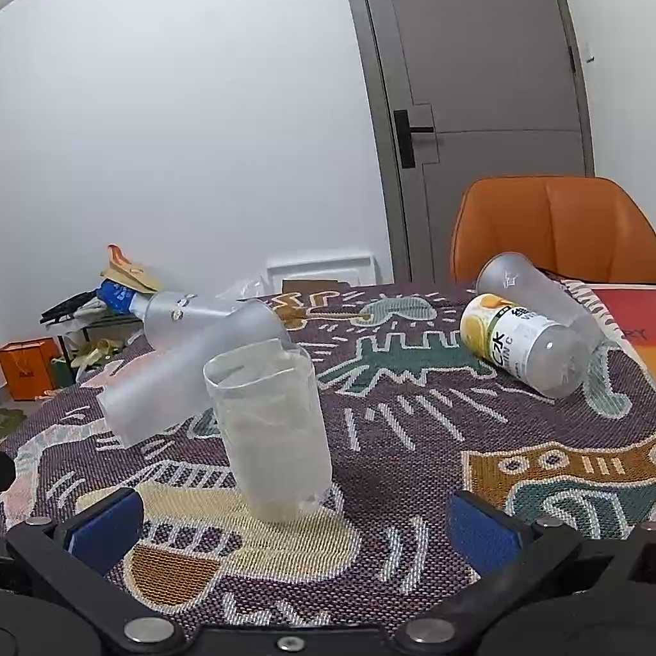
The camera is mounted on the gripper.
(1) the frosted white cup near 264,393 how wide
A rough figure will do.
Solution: 6 centimetres
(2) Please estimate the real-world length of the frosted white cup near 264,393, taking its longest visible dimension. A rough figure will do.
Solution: 11 centimetres
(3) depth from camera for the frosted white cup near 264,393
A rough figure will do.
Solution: 26 centimetres
